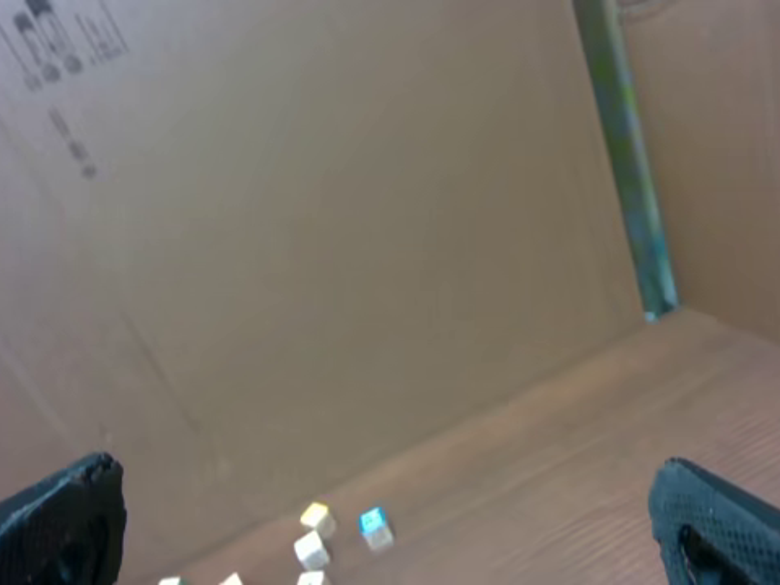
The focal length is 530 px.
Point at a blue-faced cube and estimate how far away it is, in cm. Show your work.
Pixel: (377, 535)
Edges: (367, 513), (384, 548)
Size in the image = sqrt((384 - 367)^2 + (548 - 513)^2) = 39 px
Physical size: about 4.5 cm
Depth = focal length * physical size / size in the image = 530 * 4.5 / 39 = 61.2 cm
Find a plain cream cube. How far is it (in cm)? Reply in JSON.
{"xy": [312, 553], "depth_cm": 62.1}
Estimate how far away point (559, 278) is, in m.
0.772
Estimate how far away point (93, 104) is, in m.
0.554
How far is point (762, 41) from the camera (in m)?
0.511
